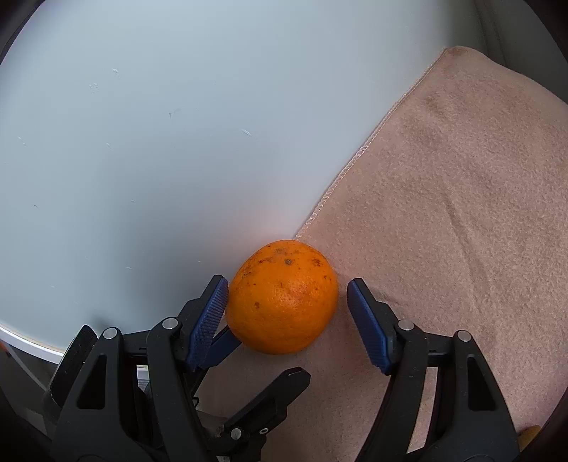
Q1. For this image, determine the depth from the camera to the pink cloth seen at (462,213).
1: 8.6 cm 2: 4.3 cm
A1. 1

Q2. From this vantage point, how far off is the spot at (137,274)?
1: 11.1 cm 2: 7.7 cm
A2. 1

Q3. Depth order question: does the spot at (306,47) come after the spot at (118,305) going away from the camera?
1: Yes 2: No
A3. 2

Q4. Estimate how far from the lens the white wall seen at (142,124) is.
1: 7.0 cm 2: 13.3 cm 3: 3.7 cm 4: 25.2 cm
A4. 1

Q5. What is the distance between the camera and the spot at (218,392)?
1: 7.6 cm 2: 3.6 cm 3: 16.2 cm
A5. 3

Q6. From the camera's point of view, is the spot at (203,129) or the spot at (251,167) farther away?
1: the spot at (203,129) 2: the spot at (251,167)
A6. 2

